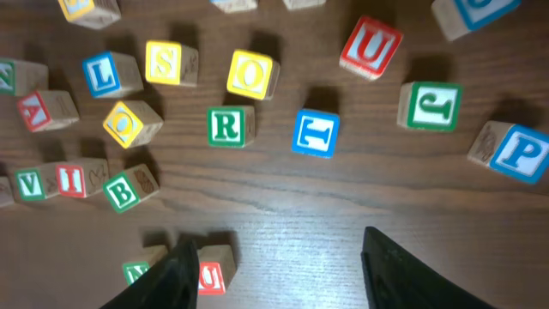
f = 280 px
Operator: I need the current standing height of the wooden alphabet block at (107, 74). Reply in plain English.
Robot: It's 3.0 centimeters tall.
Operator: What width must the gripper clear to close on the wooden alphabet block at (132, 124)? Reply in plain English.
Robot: Somewhere near 4.0 centimeters.
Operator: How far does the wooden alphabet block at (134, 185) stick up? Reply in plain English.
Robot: Its top is 3.0 centimeters up.
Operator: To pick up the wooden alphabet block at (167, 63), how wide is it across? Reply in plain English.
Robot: Looks like 3.9 centimeters.
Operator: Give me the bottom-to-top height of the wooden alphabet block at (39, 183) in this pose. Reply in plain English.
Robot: Its top is 3.1 centimeters up.
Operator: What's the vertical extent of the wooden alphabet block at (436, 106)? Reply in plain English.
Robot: Its top is 3.1 centimeters up.
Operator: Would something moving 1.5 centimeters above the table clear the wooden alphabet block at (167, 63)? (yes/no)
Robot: No.
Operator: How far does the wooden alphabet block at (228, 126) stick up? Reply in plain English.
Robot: Its top is 3.0 centimeters up.
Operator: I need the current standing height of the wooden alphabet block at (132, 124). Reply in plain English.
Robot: I'd say 3.0 centimeters.
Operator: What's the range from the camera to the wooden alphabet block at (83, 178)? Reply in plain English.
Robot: I'd estimate 25.0 centimeters.
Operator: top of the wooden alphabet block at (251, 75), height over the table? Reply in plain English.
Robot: Its top is 3.1 centimeters up.
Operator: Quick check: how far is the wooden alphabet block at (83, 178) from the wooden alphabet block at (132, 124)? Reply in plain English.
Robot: They're about 7.6 centimeters apart.
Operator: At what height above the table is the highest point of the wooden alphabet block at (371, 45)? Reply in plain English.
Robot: Its top is 3.0 centimeters up.
